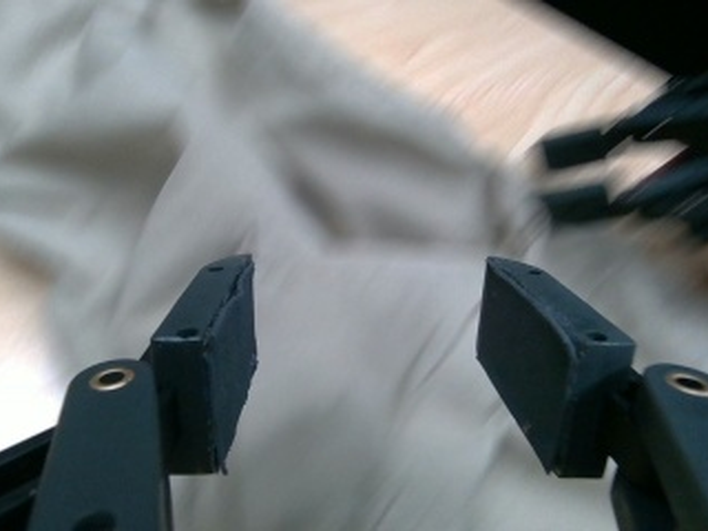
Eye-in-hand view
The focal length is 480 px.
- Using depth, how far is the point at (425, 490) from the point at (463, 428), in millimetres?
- about 29 millimetres
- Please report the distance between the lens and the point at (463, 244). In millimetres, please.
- about 255 millimetres
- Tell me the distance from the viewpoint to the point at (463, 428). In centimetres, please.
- about 19.4 centimetres
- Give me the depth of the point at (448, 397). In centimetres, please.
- about 20.0 centimetres
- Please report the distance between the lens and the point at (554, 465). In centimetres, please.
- about 7.8 centimetres
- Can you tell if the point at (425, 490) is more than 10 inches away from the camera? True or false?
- false
